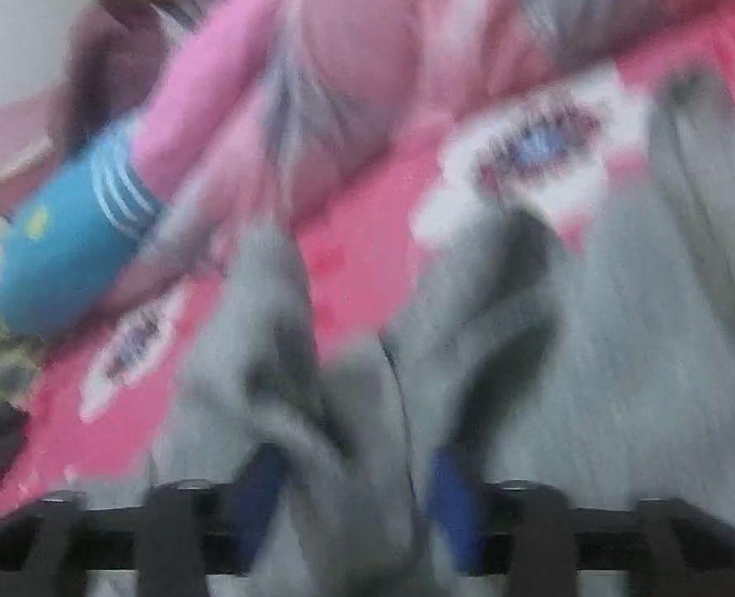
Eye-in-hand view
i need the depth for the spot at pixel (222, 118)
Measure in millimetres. 769 millimeters
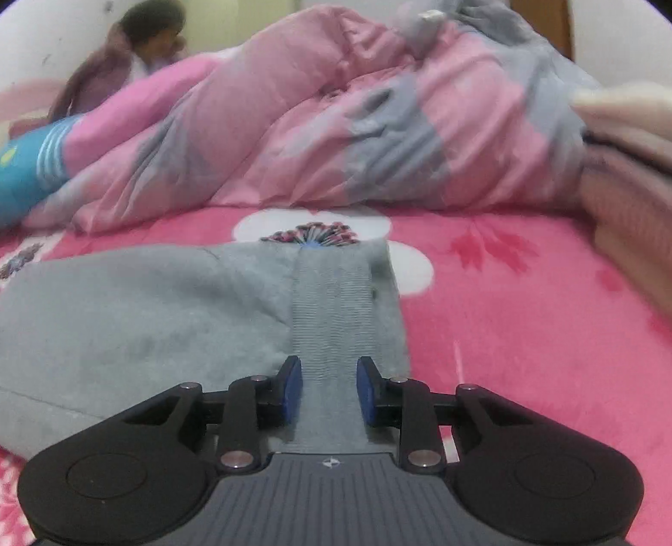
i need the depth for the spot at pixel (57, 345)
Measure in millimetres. 180 millimeters
